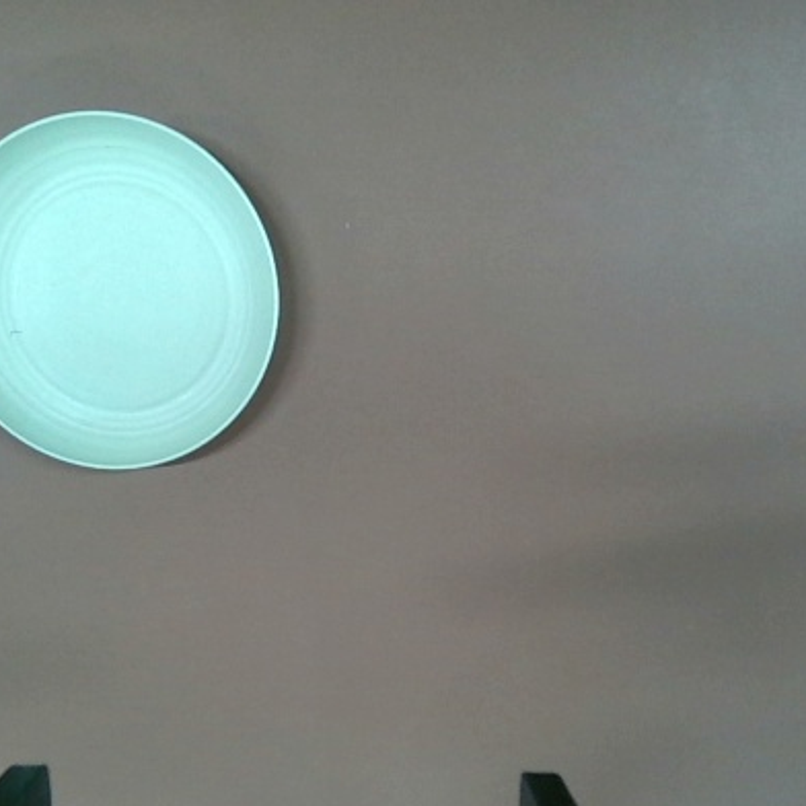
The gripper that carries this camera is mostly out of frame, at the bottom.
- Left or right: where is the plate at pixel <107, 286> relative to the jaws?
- Left, judging by the image.
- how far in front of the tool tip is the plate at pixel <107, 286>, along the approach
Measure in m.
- 0.391 m forward.
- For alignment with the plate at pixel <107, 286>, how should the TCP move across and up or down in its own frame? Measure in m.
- It's 0.144 m left and 0.157 m up.
